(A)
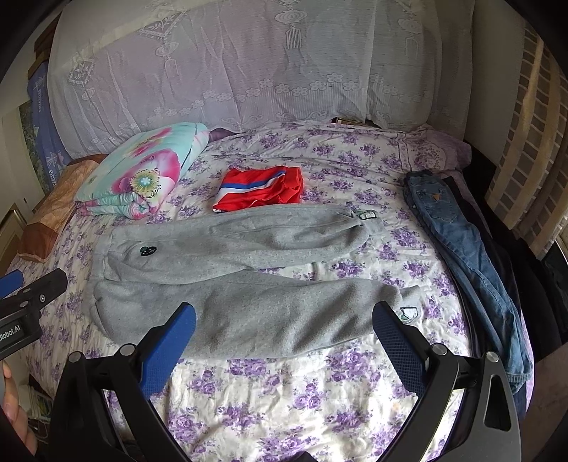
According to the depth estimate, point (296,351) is 296 mm from the camera.
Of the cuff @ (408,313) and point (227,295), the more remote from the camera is point (227,295).
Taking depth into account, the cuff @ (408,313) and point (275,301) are 226 mm apart.
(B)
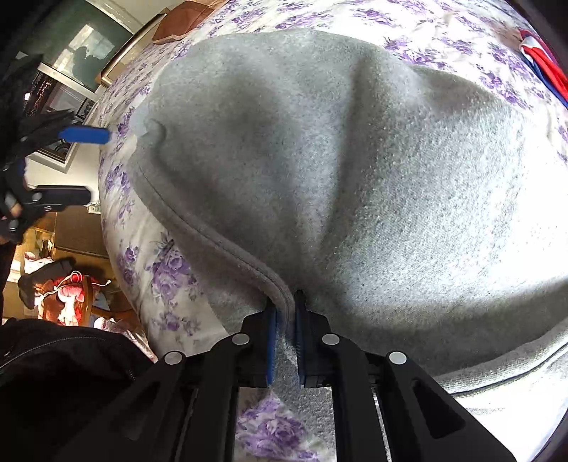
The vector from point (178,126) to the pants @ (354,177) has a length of 148 mm.
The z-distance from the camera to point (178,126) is 150 mm.
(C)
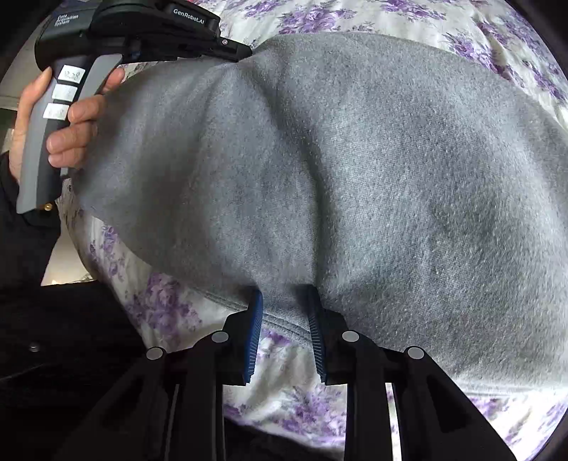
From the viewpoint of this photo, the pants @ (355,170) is 105 mm away.
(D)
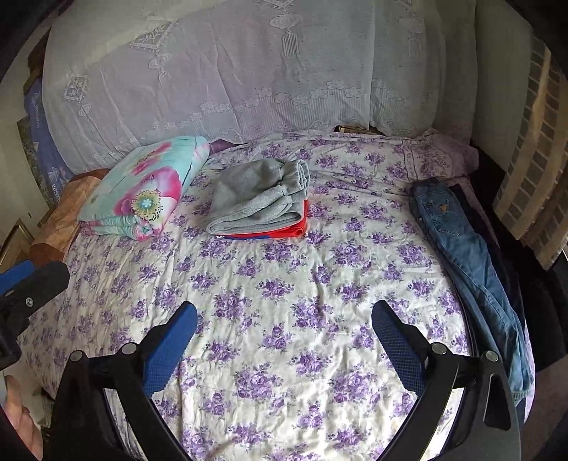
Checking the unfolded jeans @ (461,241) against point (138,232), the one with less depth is the unfolded jeans @ (461,241).
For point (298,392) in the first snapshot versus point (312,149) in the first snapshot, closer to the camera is point (298,392) in the first snapshot.
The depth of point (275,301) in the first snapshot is 342 mm.
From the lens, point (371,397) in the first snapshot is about 250 mm away.
